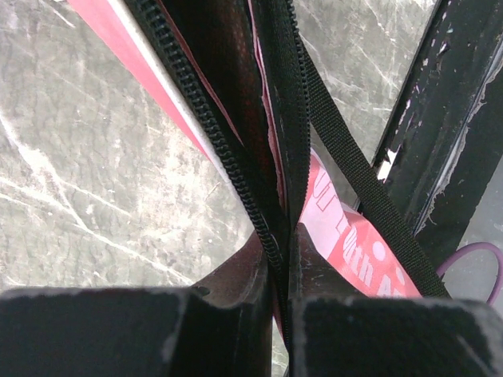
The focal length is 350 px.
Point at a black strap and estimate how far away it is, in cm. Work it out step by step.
Position in the image: (380, 212)
Edge pixels: (352, 187), (375, 173)
Size in pixels = sqrt((375 - 352)^2 + (187 - 173)^2) = 27 px
Physical size: about 1.9 cm
Depth = focal length * physical size / size in pixels = 350 * 1.9 / 27 = 24.6 cm
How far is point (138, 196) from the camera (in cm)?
28.1
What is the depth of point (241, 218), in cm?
30.6
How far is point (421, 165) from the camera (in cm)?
32.5
